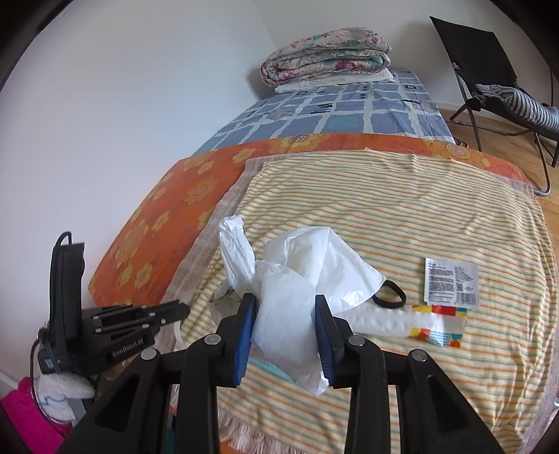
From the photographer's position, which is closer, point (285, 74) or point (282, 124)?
point (282, 124)

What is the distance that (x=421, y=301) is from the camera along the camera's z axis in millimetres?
195

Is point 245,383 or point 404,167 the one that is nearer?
point 245,383

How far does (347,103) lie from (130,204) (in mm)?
927

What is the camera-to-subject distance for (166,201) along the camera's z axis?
0.593 meters

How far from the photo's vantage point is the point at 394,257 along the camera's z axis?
23.6 cm

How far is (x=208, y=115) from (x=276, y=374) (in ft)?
3.678

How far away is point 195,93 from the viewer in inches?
31.41

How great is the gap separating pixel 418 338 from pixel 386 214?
173 millimetres

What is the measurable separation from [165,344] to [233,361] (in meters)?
0.285

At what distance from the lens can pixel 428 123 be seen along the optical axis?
0.439 m

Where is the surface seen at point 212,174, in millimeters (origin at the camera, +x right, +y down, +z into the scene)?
(-193, -197, 568)

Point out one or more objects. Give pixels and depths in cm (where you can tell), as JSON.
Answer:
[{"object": "printed label packet", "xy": [451, 282], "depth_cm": 19.0}, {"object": "black hair tie", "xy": [390, 295]}, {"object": "black folding chair", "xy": [489, 70]}, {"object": "colourful wrapper", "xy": [437, 325], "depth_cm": 16.3}, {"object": "white plastic bag", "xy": [300, 279], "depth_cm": 11.6}, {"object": "blue checked cover", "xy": [332, 112], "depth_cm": 64.9}]

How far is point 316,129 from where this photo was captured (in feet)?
1.934

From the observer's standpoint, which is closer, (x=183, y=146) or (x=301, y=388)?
(x=301, y=388)

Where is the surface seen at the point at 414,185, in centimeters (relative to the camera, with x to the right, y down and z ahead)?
(21.6, -9.4, 29.0)

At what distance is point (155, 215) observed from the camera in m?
0.567

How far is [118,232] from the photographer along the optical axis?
649 mm
